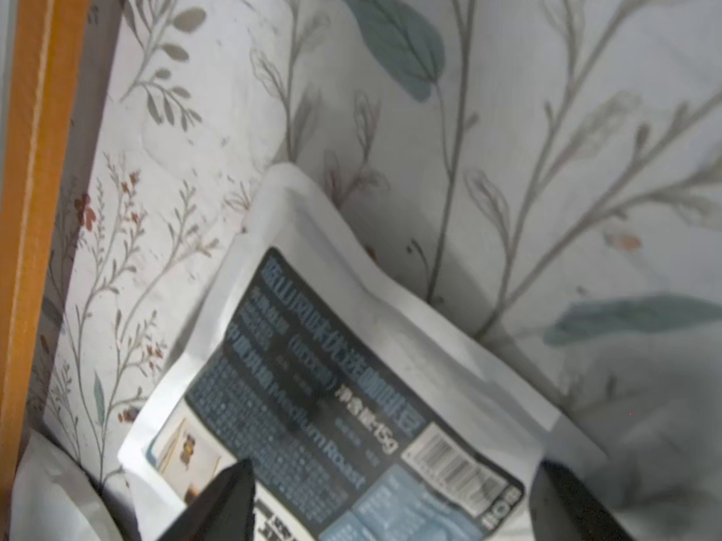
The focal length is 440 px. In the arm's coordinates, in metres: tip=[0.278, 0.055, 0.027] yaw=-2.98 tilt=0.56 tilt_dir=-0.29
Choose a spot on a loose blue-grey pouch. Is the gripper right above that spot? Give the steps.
Loose blue-grey pouch: at (335, 399)
Going straight down, the gripper lands at: (423, 461)
Gap right in the image ≈ -0.024 m
Gap up in the image ≈ 0.010 m
Image right, in the arm's axes = (cos(yaw), sin(yaw)) = (cos(-2.98), sin(-2.98)) = (-0.987, -0.161)
Image up, in the arm's axes = (-sin(yaw), cos(yaw)) = (0.161, -0.987)
Move = gap right × image right + gap up × image up = -0.024 × (-0.987, -0.161) + 0.010 × (0.161, -0.987) = (0.025, -0.006) m
Goal = tip + move = (0.278, 0.055) + (0.025, -0.006) = (0.303, 0.049) m
Length of the move = √(0.025² + (-0.006)²) = 0.026 m
Lined up (within 0.02 m)? 0.026 ≥ 0.02, so no
